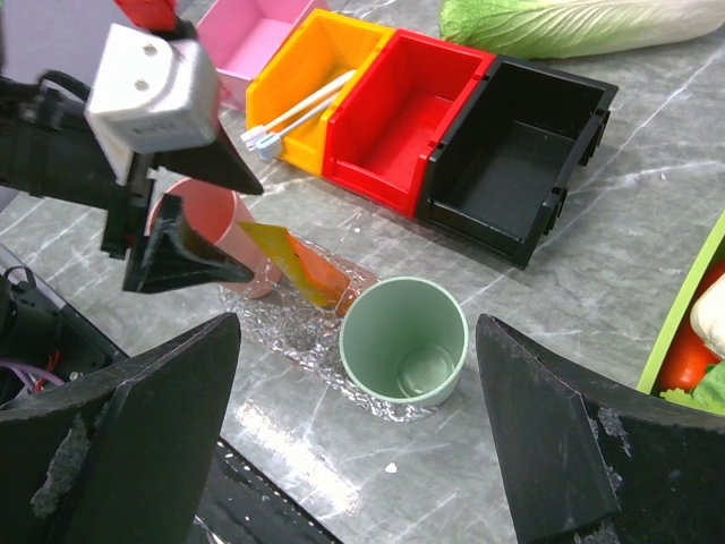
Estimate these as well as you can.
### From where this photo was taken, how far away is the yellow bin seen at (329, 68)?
approximately 589 millimeters

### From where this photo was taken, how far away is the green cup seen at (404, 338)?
approximately 395 millimeters

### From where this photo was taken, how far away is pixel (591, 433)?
approximately 69 millimeters

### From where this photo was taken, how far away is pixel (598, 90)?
approximately 407 millimeters

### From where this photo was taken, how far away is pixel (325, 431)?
approximately 418 millimeters

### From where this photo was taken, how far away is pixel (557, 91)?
approximately 437 millimeters

